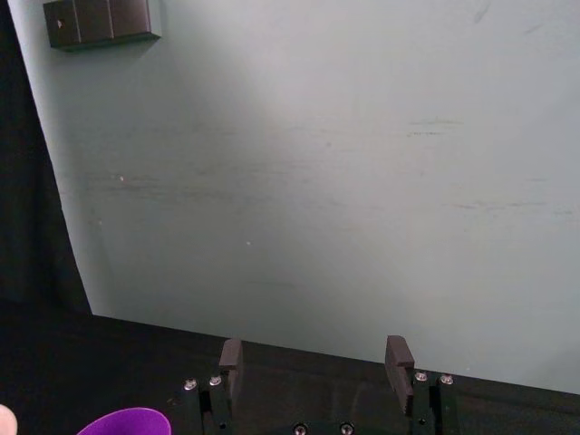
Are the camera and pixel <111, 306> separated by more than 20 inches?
Yes

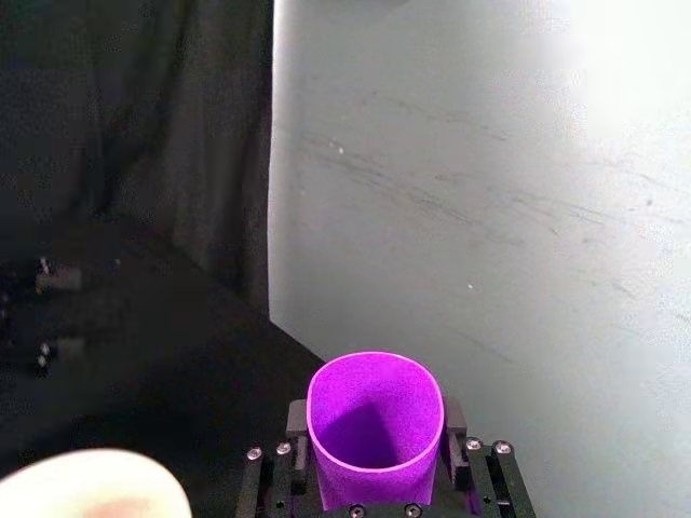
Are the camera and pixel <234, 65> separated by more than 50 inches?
No

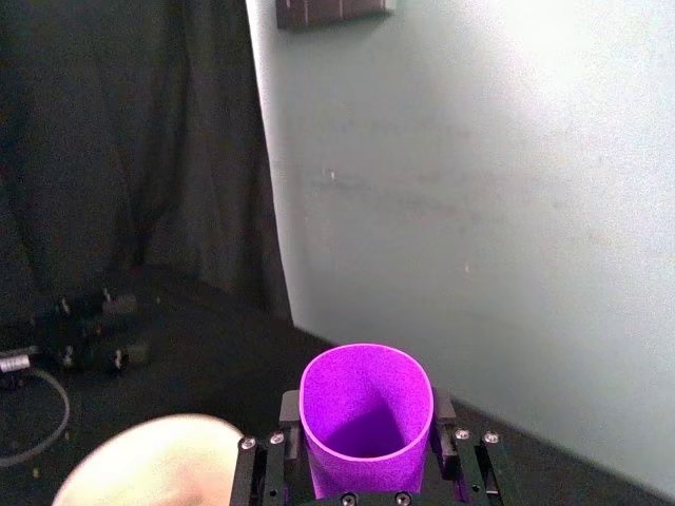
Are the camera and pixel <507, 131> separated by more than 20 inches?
Yes

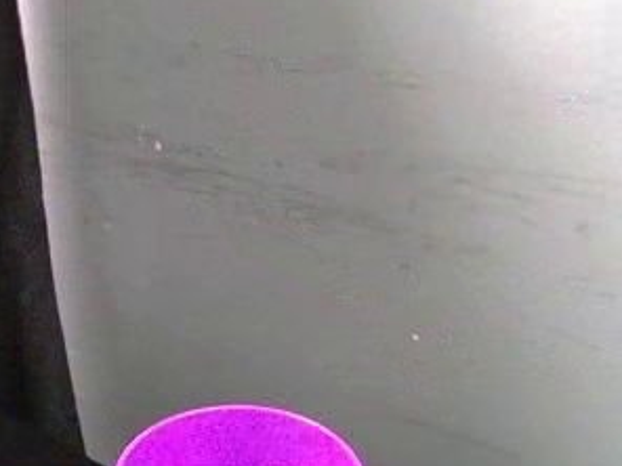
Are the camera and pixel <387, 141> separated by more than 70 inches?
No

